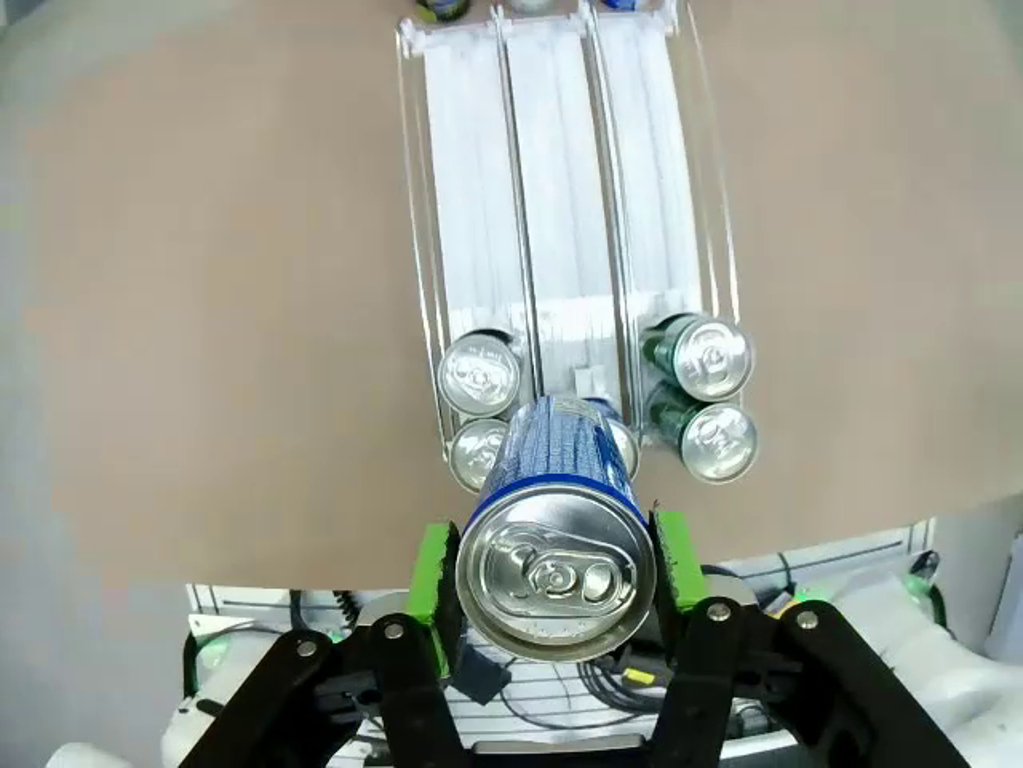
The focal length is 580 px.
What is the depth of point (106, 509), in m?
0.54
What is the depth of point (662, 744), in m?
0.07
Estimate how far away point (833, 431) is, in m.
0.48
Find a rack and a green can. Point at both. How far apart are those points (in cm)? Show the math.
Rack: at (569, 212), depth ~ 46.3 cm
Green can: at (715, 440), depth ~ 34.7 cm
Offset across the image ~ 19.6 cm
Depth offset = 46.3 - 34.7 = 11.6 cm
Total distance = sqrt(offset across the image**2 + depth offset**2) = sqrt(19.6**2 + 11.6**2) = 22.8 cm
